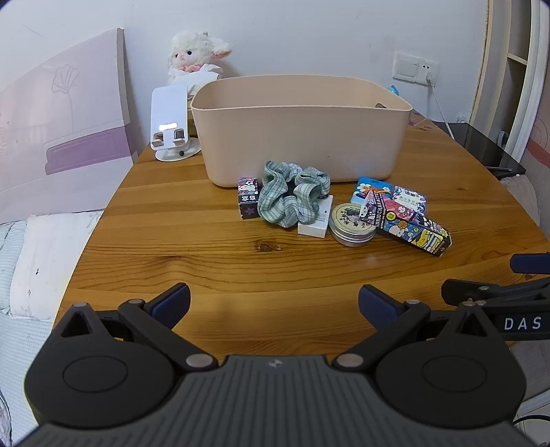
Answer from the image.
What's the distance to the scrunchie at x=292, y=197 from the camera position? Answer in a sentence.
It's 26.2cm away.
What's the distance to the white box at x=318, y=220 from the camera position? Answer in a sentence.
It's 27.9cm away.
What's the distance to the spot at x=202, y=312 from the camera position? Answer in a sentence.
It's 21.4cm away.
